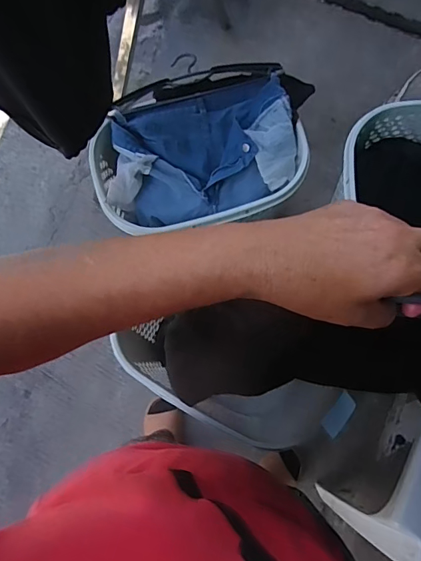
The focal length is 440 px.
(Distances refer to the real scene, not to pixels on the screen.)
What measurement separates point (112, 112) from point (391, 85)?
0.864m

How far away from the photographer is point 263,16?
1475 millimetres

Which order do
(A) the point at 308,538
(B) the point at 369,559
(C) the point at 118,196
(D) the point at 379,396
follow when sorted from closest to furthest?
(A) the point at 308,538, (C) the point at 118,196, (B) the point at 369,559, (D) the point at 379,396

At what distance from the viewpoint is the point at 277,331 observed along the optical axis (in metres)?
0.640

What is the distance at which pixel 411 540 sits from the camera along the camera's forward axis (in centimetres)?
74.8

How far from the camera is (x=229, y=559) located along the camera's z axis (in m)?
0.242

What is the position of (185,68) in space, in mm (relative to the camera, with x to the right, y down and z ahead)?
(-56, -475, 999)

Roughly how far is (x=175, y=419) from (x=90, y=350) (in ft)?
1.068

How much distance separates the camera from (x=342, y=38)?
1442mm

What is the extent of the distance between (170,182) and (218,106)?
0.202 metres

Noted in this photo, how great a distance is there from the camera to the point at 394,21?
1438mm

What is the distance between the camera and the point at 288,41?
145.3 cm

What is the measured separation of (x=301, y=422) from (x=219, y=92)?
0.737 meters

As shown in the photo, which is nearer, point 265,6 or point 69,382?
point 69,382

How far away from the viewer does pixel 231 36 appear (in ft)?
4.820

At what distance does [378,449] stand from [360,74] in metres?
1.090

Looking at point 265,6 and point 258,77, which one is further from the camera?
point 265,6

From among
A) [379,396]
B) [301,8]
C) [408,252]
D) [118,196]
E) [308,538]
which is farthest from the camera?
[301,8]

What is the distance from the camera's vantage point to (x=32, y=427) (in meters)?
1.177

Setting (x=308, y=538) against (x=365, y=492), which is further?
(x=365, y=492)

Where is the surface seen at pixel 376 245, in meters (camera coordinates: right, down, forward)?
(0.093, -0.020, 0.249)

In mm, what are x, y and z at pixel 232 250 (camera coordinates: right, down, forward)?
(12, -16, 244)

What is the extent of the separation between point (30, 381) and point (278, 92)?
97.9 cm
